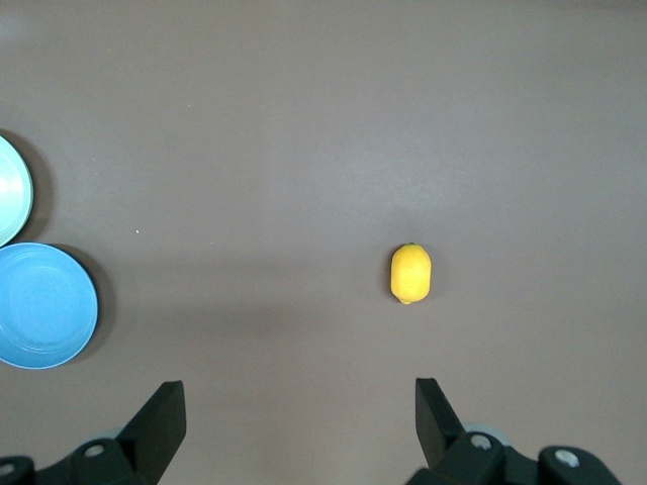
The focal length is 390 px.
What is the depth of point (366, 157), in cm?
60.4
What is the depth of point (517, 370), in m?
0.632
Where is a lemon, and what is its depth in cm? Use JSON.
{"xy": [411, 262], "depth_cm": 56.6}
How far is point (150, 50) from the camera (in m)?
0.590
